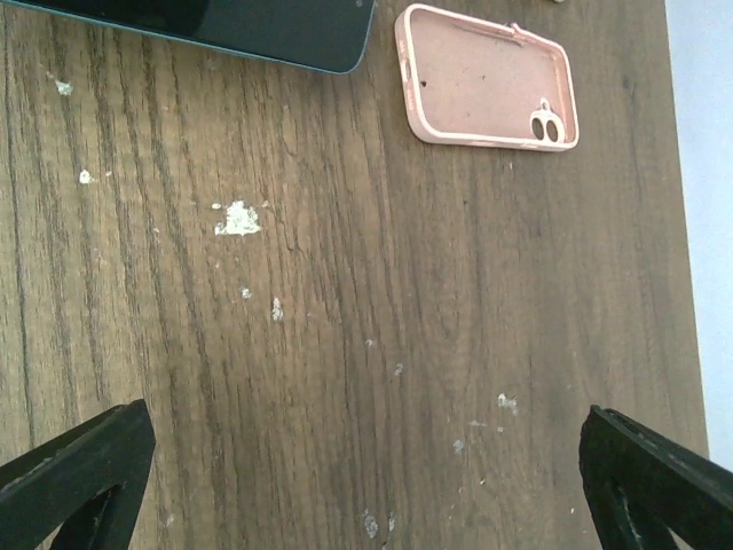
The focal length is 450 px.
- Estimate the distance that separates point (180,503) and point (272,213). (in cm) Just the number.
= 12.5
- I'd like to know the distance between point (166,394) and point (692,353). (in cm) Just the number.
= 47.1
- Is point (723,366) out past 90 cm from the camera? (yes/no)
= no
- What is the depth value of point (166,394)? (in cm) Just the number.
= 17.5
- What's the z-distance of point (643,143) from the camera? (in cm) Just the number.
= 39.7
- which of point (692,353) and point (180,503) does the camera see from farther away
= point (692,353)
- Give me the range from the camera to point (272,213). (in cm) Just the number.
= 20.3
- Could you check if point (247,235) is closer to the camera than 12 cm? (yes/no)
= no
